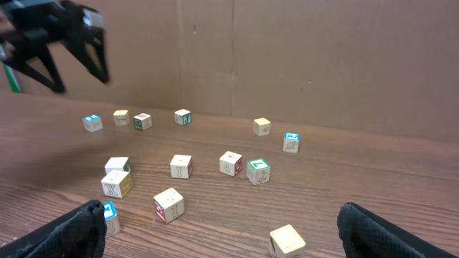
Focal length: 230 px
What's the camera's distance to the pale yellow cube at x=285, y=246?
[1] 15.7cm
[2] 9.7cm
[3] 25.1cm
Answer: 3
Jaw opening for the white cube at x=169, y=206?
[1] 4.1cm
[2] 2.3cm
Answer: 1
What's the distance from my viewpoint to the white cube at x=169, y=206?
[1] 50.9cm
[2] 30.7cm
Answer: 2
